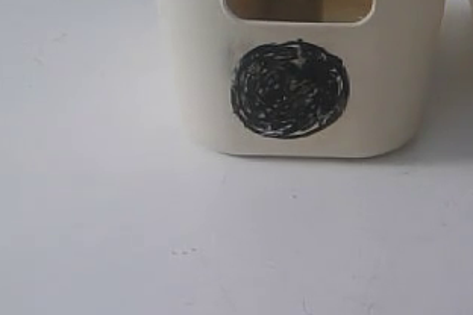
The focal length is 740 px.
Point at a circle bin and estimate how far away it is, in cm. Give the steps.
Pixel: (299, 31)
Edge pixels: (159, 19), (439, 23)
Size in the image = √((439 - 159)² + (23 - 19)²) = 280 px
Real size ≈ 15.2 cm
Depth = focal length × real size / size in the image = 740 × 15.2 / 280 = 40.2 cm
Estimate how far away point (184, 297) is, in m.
0.357
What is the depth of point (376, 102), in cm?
42.6
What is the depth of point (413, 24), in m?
0.394
